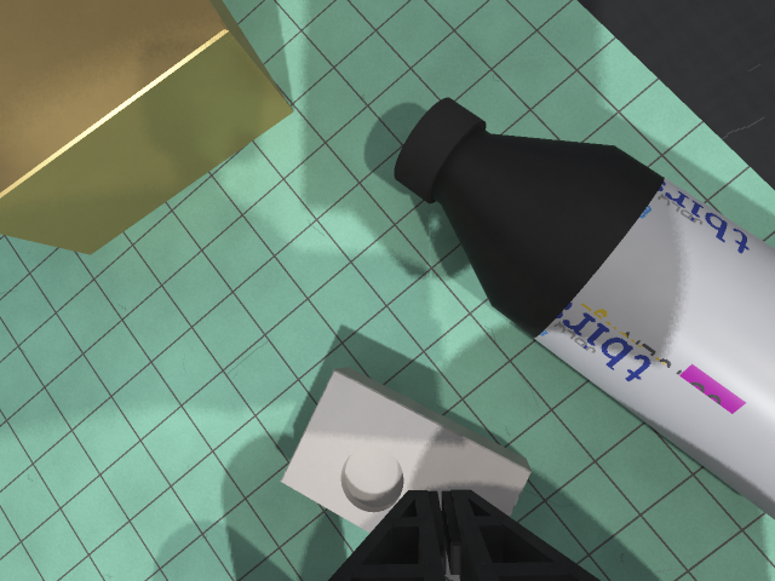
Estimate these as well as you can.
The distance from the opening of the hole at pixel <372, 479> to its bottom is 0.5cm.
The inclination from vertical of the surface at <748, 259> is 58 deg.
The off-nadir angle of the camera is 11 deg.
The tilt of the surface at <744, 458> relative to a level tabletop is 52 deg.
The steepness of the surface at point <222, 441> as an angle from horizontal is 0 deg.
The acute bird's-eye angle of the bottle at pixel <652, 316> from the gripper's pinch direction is 39 deg.
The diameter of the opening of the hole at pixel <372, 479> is 2.0cm.
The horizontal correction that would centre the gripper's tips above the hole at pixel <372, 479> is 2.7cm.
